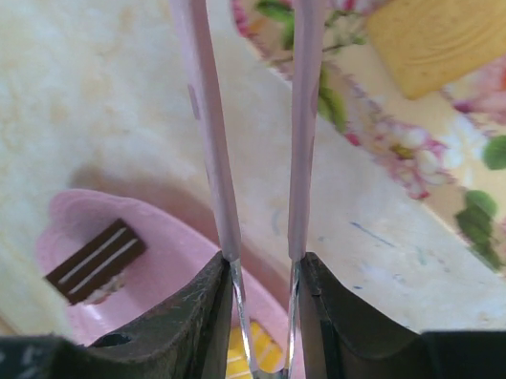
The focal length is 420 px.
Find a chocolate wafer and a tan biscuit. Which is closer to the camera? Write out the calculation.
Chocolate wafer: at (96, 260), depth ≈ 29.4 cm
Tan biscuit: at (467, 15), depth ≈ 13.6 cm
Comparison: 13.6 < 29.4
Closer: tan biscuit
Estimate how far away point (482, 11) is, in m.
0.133
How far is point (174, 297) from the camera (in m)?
0.099
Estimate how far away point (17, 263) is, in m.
0.438
